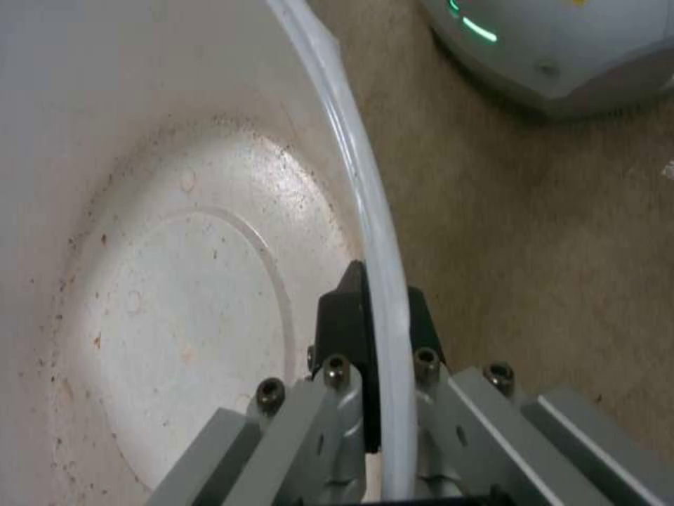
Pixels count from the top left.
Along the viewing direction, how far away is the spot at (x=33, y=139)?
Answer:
17.3 centimetres from the camera.
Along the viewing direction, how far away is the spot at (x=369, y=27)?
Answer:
76.4 centimetres from the camera.
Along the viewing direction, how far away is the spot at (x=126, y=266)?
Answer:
19.9 centimetres from the camera.
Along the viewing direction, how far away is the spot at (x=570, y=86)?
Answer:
48.2 centimetres from the camera.
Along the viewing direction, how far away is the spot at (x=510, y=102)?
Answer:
64.1 centimetres from the camera.
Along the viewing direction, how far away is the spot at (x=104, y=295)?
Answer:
19.9 centimetres from the camera.
